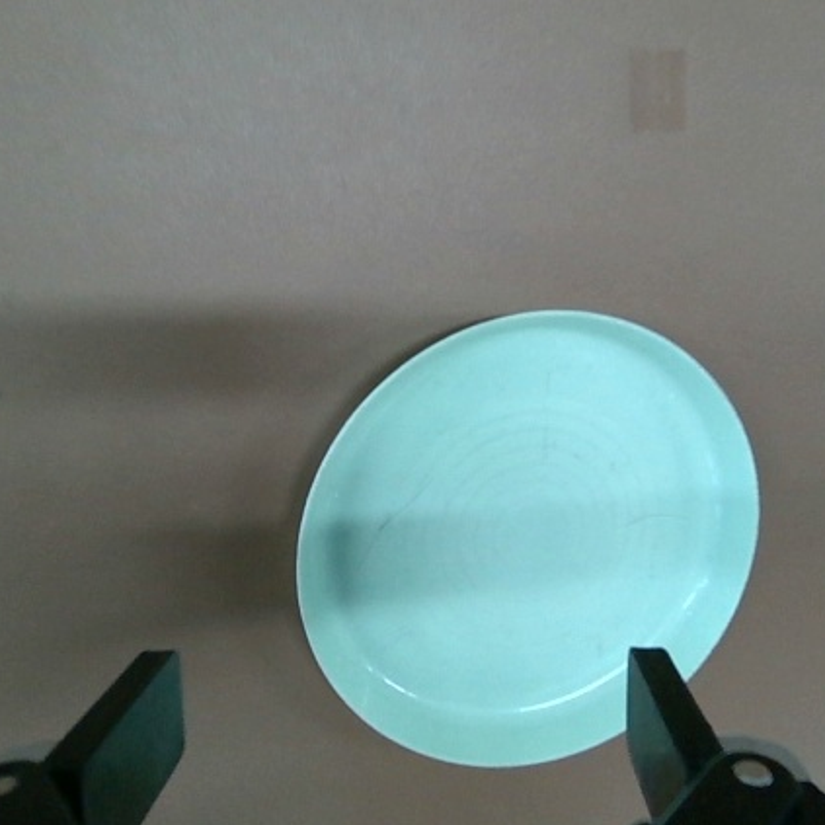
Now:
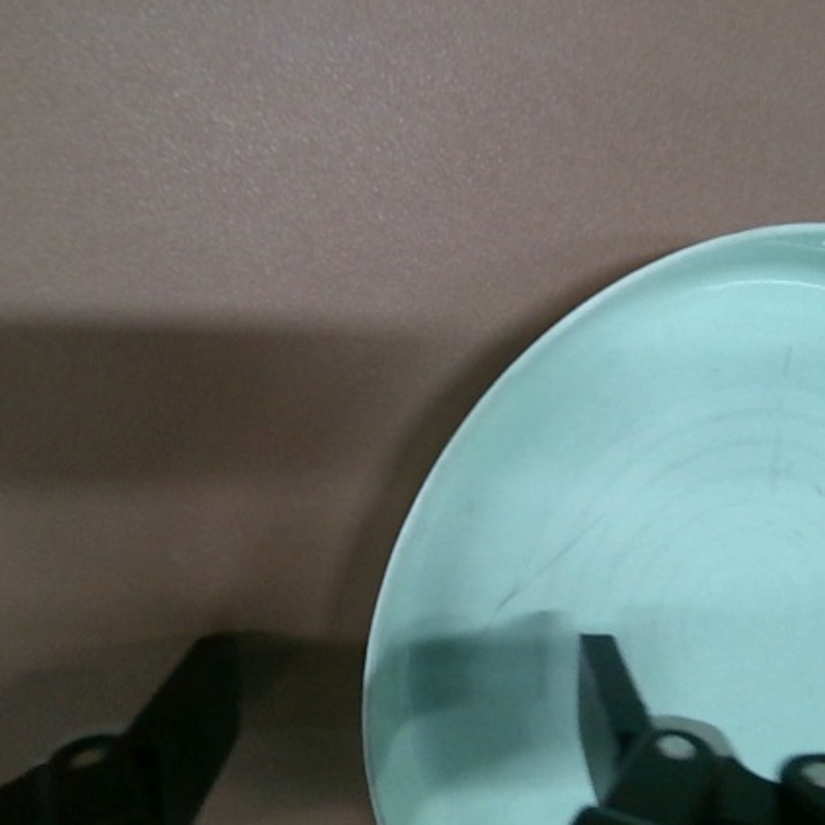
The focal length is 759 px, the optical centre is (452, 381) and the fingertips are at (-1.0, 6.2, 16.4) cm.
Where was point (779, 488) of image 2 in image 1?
[549, 456]
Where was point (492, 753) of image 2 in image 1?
[376, 600]
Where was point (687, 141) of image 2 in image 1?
[484, 255]
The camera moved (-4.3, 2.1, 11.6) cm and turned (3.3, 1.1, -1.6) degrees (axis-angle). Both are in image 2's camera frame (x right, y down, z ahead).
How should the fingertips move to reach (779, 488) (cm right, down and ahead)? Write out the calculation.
In image 1: (549, 456)
Lens distortion: small
With the camera's turn undone = (549, 456) rotated by (-3.3, -1.1, 1.6) degrees = (532, 503)
Disparity in x = 532 - 779 = -247 px
Pixels from centre = 532 - 452 = 80 px
Depth = (focal length * move right - pixels from centre * move ahead) / disparity = (759 * (-4.3) - 80 * 11.6) / (-247) = (-3263.7 - 928) / (-247) = -4191.7 / (-247) = 17.0 cm
Right of the camera = (x - centre x) * depth / focal length = (779 - 452) * 17.0 / 759 = 7.3 cm
Down from the camera = (y - centre y) * depth / focal length = (488 - 381) * 17.0 / 759 = 2.4 cm
From the fingertips = (right, down, depth) - fingertips = (7.3, 2.4, 17.0) - (-1.0, 6.2, 16.4) = (8.3, -3.8, 0.6) cm
Between the fingers? no
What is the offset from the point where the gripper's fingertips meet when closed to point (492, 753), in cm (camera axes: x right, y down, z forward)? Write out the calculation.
In image 1: (376, 600)
Lens distortion: small
With the camera's turn undone = (376, 600) rotated by (-3.3, -1.1, 1.6) degrees = (353, 646)
Disparity in x = 353 - 492 = -139 px
Pixels from centre = 353 - 452 = -99 px
Depth = (focal length * move right - pixels from centre * move ahead) / disparity = (759 * (-4.3) - (-99) * 11.6) / (-139) = (-3263.7 - (-1148.4)) / (-139) = -2115.3 / (-139) = 15.2 cm
Right of the camera = (x - centre x) * depth / focal length = (492 - 452) * 15.2 / 759 = 0.8 cm
Down from the camera = (y - centre y) * depth / focal length = (753 - 381) * 15.2 / 759 = 7.4 cm
From the fingertips = (right, down, depth) - fingertips = (0.8, 7.4, 15.2) - (-1.0, 6.2, 16.4) = (1.8, 1.2, -1.2) cm
Between the fingers? maybe
